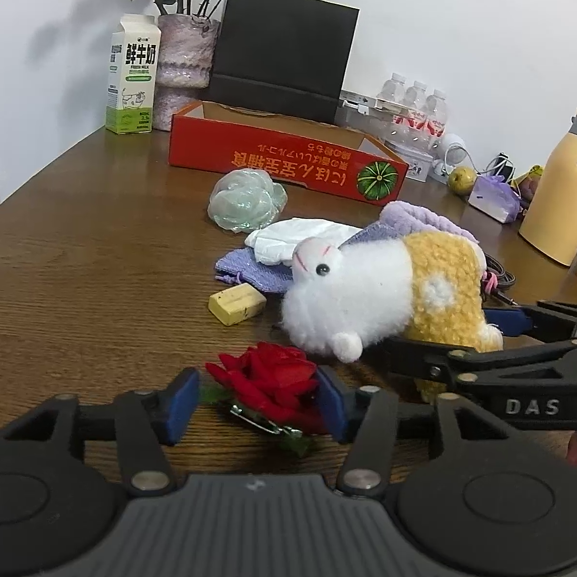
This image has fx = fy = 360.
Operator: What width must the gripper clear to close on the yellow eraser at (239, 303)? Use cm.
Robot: 2.2 cm.
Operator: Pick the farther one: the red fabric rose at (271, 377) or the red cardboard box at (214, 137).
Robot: The red cardboard box.
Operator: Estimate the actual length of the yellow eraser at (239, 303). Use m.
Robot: 0.035 m.
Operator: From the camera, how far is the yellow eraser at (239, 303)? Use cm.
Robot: 22.4 cm.
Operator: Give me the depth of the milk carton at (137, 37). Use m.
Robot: 0.494 m.
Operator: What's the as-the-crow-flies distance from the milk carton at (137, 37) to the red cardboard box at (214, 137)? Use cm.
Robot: 29.2 cm.
